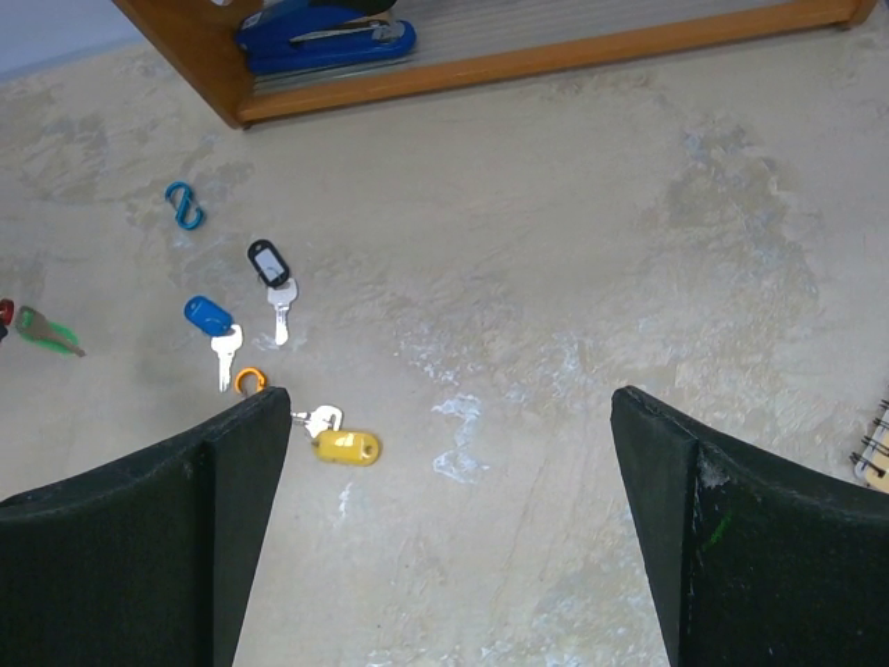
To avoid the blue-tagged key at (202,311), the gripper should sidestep right.
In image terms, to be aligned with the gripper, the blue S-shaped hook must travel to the right.
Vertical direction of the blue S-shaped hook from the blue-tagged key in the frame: up
